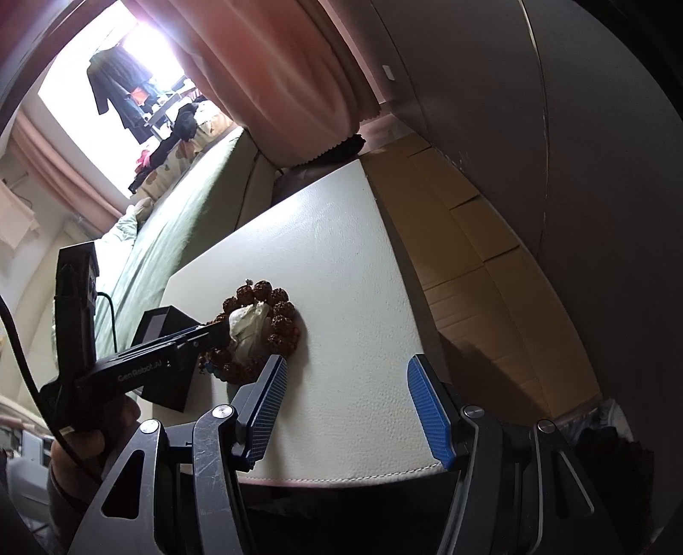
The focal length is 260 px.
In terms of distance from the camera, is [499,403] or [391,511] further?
[499,403]

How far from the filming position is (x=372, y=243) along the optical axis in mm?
236

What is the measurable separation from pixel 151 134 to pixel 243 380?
8.579 feet

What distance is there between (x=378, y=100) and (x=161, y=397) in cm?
187.3

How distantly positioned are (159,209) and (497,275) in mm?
1665

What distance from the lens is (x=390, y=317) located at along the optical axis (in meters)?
0.19

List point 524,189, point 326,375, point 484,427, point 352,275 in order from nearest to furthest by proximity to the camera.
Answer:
1. point 484,427
2. point 326,375
3. point 352,275
4. point 524,189

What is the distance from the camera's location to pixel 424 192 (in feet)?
2.91

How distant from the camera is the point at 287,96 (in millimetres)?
1038

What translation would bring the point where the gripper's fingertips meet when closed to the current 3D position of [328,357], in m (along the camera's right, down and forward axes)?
(-0.013, 0.012, 0.066)

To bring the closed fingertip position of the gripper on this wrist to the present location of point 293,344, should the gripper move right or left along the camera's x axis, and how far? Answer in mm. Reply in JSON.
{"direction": "left", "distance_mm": 44}

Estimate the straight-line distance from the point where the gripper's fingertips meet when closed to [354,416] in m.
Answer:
0.05

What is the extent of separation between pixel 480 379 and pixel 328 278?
44.8cm

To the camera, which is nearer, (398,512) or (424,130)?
(398,512)

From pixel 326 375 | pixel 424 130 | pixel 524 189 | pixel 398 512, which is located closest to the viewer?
pixel 326 375

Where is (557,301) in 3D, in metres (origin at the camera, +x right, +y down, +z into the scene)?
(0.513, 0.020, 0.484)

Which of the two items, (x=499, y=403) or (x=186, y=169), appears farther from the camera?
(x=186, y=169)

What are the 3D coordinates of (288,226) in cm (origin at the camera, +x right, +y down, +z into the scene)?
(-7.2, -8.5, 32.3)

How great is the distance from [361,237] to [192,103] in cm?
194.9

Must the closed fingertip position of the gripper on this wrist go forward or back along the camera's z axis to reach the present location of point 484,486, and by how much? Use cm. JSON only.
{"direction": "back", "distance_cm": 8.5}

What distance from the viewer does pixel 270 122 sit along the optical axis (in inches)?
45.70

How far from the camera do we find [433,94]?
2.181ft

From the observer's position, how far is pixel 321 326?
0.705 ft

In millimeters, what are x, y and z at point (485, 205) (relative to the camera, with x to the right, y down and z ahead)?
(452, -281, 725)

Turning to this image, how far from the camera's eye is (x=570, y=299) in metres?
0.43

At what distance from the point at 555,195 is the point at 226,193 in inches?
38.91

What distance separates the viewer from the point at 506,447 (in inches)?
2.40
